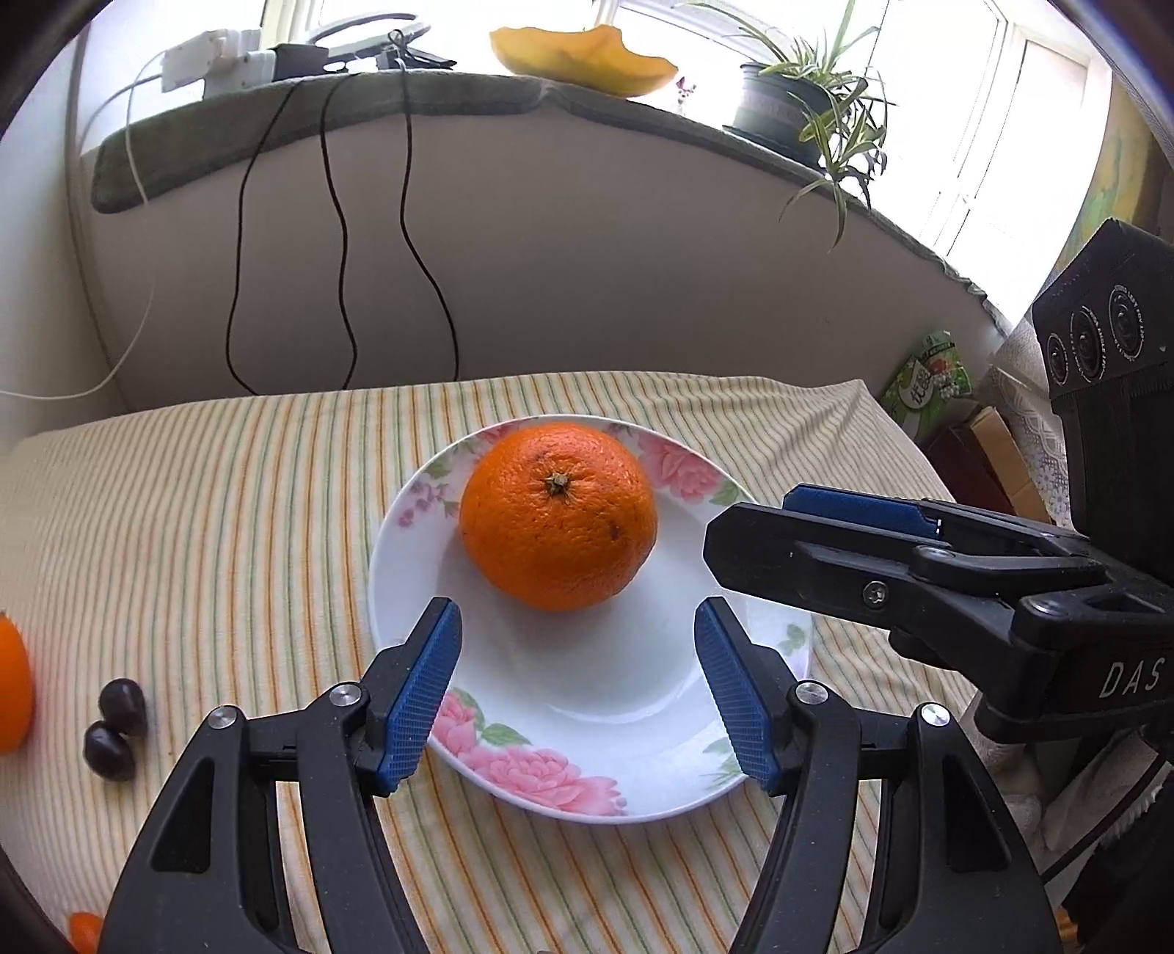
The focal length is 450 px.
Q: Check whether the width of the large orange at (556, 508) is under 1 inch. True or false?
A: false
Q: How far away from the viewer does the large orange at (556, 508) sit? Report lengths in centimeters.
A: 14.8 centimeters
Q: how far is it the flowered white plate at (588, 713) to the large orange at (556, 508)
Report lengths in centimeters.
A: 8.1 centimeters
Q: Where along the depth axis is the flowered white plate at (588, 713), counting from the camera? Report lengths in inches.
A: 6.2 inches
